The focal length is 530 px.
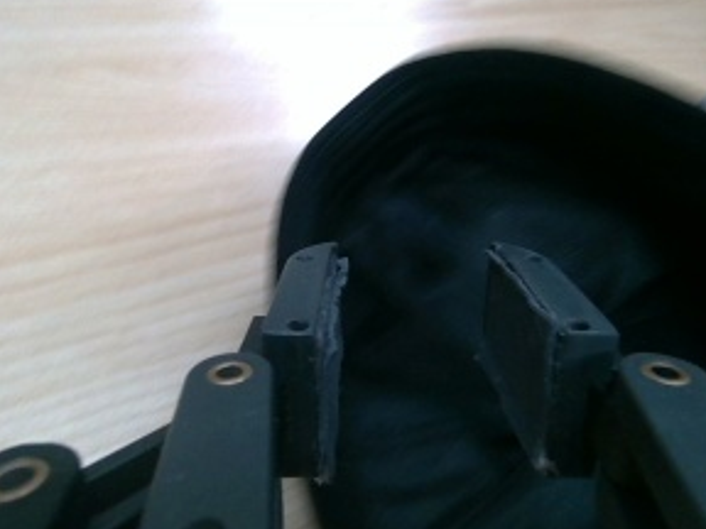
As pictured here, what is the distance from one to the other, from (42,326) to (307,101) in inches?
6.41

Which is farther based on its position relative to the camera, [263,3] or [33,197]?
[263,3]

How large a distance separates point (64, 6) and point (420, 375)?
261 millimetres

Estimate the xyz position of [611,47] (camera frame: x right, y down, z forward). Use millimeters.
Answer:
(193, -162, 390)

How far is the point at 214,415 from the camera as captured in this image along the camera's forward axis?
0.203 ft

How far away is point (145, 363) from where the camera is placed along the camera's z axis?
0.17 m

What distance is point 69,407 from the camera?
0.524ft

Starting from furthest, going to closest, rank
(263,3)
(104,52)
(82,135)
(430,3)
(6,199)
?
(430,3)
(263,3)
(104,52)
(82,135)
(6,199)

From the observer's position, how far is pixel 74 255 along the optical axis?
0.19m

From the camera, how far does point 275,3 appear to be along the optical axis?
321 millimetres

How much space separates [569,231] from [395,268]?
7.2cm

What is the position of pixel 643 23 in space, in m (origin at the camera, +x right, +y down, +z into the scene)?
(0.240, -0.200, 0.432)

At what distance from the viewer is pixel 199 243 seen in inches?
8.10

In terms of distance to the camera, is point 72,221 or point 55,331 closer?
point 55,331

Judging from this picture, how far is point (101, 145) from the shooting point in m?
0.22

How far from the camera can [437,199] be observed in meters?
0.22

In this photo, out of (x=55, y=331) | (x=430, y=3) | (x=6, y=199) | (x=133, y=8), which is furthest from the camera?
(x=430, y=3)

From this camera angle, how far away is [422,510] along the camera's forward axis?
165 millimetres

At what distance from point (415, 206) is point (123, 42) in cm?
17.5

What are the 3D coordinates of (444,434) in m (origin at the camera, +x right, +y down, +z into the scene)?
(0.031, 0.057, 0.179)

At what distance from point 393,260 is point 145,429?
105 mm

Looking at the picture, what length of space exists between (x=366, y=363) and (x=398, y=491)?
43mm

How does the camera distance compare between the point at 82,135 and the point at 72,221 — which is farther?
the point at 82,135
